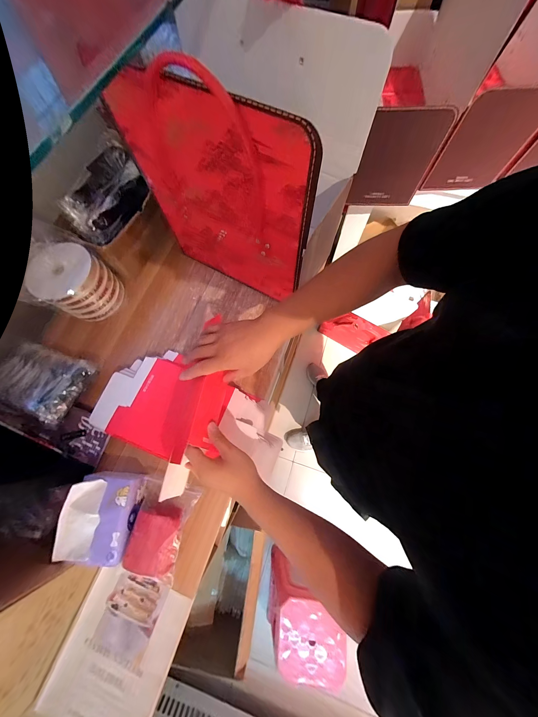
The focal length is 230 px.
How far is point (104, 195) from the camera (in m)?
0.51
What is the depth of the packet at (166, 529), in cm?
44.3
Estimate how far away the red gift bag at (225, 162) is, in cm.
43.8
